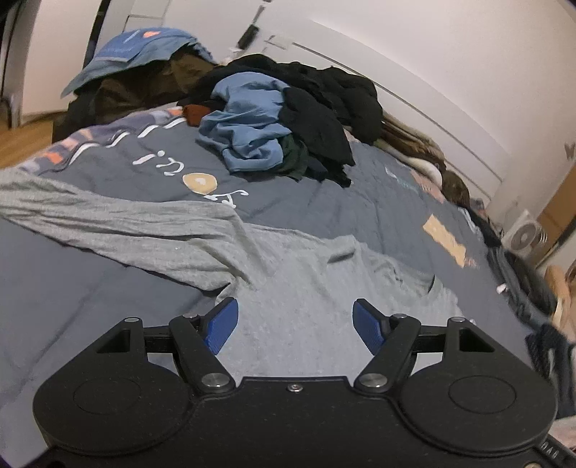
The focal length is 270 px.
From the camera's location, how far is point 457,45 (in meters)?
1.093

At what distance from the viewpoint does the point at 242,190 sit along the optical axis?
43.2 cm

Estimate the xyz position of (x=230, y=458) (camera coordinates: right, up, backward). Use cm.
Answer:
(-1.2, -4.1, -3.6)

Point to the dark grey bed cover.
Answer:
(377, 201)

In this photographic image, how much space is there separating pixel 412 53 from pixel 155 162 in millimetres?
1582

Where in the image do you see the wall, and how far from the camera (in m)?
(465, 90), 1.226 m

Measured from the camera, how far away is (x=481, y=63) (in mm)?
1098

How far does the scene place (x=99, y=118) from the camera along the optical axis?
0.599 metres

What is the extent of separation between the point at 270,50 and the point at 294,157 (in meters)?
1.353

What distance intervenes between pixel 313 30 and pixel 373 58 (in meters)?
0.408

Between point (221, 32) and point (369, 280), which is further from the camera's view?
point (221, 32)

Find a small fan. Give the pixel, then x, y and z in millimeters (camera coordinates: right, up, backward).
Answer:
[524,238], at (1564, -10, -1328)

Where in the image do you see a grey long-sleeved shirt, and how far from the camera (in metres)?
(288, 288), 0.308 metres

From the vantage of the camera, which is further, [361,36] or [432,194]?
[361,36]

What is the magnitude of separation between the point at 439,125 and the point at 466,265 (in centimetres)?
108.6

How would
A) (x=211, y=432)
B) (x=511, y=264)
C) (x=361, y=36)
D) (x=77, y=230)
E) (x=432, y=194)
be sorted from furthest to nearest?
(x=361, y=36) → (x=432, y=194) → (x=511, y=264) → (x=77, y=230) → (x=211, y=432)

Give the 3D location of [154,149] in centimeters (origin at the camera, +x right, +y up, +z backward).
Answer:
(-24.5, 15.4, -40.9)

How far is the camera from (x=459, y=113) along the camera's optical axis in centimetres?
130.2

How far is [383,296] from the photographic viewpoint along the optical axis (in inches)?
15.29

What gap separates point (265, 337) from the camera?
9.84 inches

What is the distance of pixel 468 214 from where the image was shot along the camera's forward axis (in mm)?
1124
